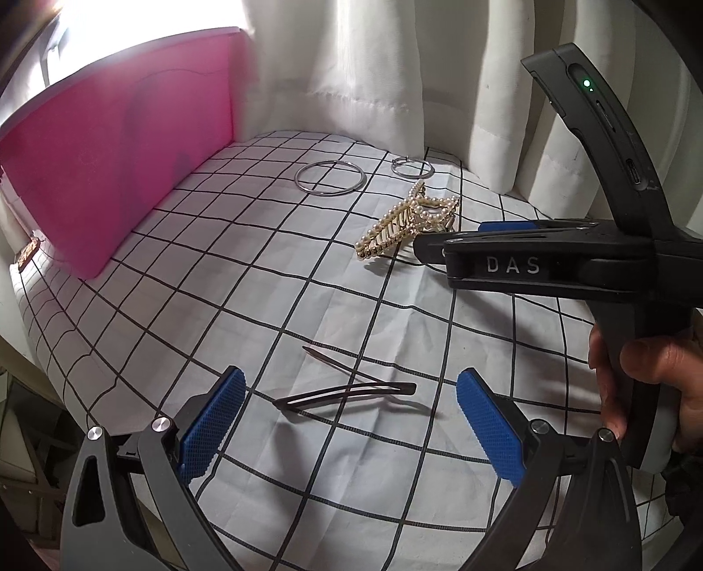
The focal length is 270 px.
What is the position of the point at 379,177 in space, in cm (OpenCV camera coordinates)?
(2.9, -11.9, 25.8)

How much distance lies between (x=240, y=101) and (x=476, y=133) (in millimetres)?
312

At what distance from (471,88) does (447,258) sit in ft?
0.839

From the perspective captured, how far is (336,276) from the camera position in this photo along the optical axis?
176mm

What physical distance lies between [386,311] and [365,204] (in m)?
0.111

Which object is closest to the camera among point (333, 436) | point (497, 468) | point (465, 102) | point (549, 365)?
point (497, 468)

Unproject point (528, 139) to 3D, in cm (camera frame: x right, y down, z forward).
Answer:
(20.9, -18.2, 22.8)

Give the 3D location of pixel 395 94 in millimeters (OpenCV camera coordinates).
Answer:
(47, -210, 225)

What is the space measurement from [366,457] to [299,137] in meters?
0.379

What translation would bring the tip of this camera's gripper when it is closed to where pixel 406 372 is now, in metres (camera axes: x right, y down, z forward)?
(0.030, 0.007, 0.007)

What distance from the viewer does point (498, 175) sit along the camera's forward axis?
0.792 ft

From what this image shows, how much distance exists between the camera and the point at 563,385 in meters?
0.129

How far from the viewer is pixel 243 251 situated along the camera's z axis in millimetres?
192

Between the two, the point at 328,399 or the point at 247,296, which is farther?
the point at 247,296

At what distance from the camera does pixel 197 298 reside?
16.4 cm

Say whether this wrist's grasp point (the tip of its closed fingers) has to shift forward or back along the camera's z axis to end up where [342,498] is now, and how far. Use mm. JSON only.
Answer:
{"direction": "back", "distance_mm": 34}

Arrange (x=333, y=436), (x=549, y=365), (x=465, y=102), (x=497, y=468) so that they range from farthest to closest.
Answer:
1. (x=465, y=102)
2. (x=549, y=365)
3. (x=333, y=436)
4. (x=497, y=468)

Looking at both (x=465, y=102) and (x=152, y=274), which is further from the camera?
(x=465, y=102)

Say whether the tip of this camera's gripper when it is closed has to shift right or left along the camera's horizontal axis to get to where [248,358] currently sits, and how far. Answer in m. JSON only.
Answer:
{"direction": "left", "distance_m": 0.057}

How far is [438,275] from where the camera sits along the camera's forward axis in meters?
0.179

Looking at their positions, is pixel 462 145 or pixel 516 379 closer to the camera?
pixel 516 379

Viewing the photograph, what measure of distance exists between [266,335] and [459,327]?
116mm

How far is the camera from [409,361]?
0.465 ft

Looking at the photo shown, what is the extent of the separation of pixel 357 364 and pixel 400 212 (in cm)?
10.7

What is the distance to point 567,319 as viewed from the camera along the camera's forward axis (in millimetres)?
159

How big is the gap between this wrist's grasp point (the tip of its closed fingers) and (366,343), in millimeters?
21

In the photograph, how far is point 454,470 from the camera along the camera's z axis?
0.106 meters
